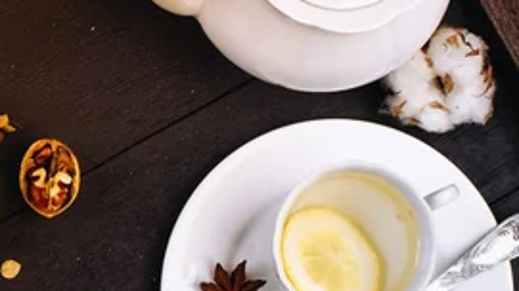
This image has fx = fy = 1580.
Give the depth of the white teacup at pixel (382,228) relative to the camera. (in inches) Just the number. 27.9
